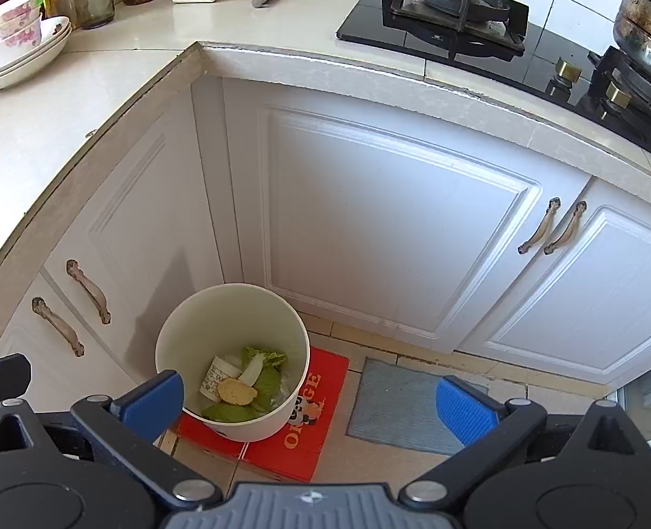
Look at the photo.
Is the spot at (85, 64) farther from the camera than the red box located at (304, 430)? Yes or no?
No

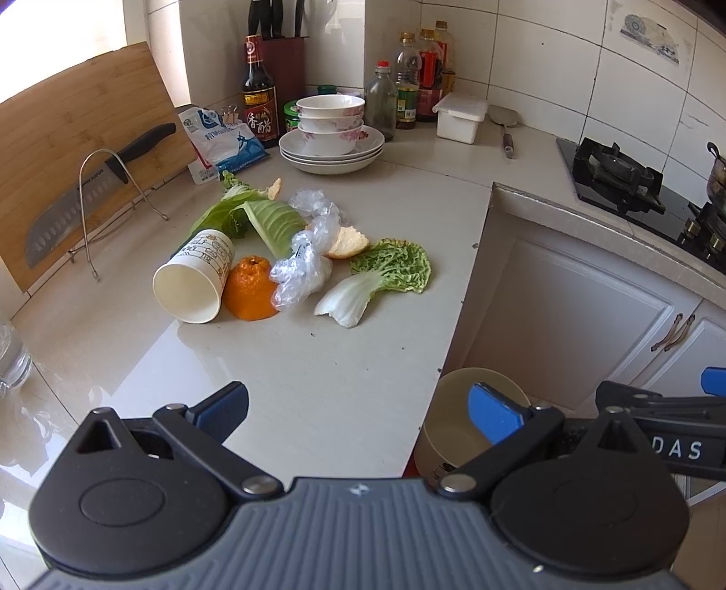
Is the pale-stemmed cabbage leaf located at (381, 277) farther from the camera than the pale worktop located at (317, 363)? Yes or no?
Yes

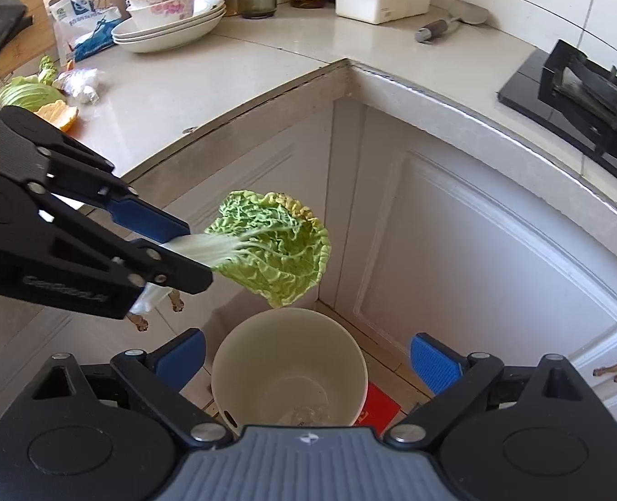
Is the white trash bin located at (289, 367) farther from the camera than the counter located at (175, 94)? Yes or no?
Yes

